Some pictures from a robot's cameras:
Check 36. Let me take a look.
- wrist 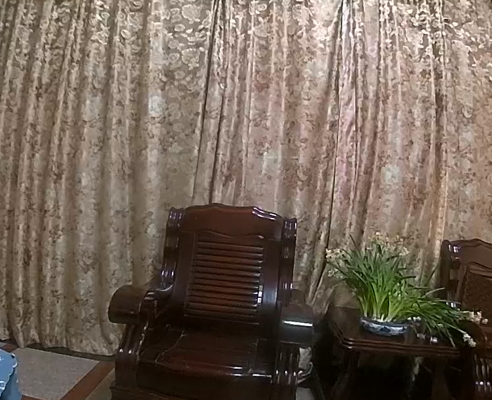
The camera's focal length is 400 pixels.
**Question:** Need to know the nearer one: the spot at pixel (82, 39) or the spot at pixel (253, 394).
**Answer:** the spot at pixel (253, 394)

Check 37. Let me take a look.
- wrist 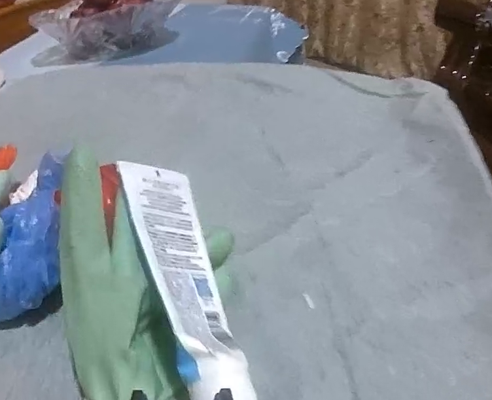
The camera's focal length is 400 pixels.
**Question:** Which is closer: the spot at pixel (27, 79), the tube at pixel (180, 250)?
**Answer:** the tube at pixel (180, 250)

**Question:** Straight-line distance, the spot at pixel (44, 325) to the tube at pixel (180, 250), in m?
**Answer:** 0.09 m

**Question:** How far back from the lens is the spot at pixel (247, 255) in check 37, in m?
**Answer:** 0.24 m

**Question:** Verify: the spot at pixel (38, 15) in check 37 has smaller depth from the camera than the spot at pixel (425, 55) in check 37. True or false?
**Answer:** true

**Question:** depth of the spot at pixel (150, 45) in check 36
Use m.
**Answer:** 2.39 m

